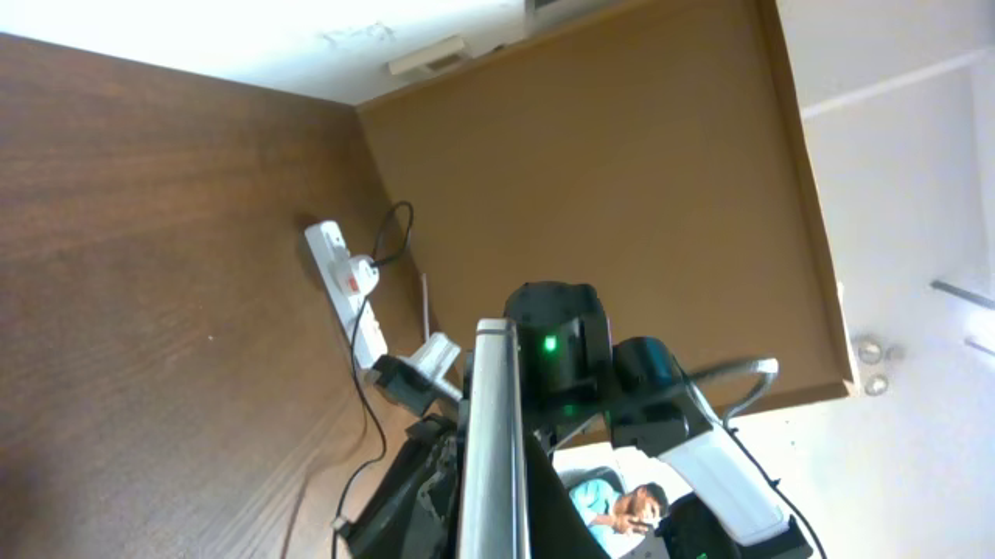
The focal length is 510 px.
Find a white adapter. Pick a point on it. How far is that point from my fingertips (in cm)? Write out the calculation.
Where the fingertips would meet: at (493, 458), depth ≈ 9.5 cm
White adapter: at (350, 277), depth ≈ 64.5 cm
Ahead = object depth − fingertip depth = 64.5 − 9.5 = 55.0 cm
Right of the fingertips ≈ -18.9 cm
Down from the fingertips ≈ -3.8 cm
Straight-line distance = √(ahead² + right² + down²) = √(55.0² + (-18.9)² + (-3.8)²) = 58.3 cm
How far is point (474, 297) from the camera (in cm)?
107.8
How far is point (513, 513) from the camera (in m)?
0.069
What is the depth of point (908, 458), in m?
2.615
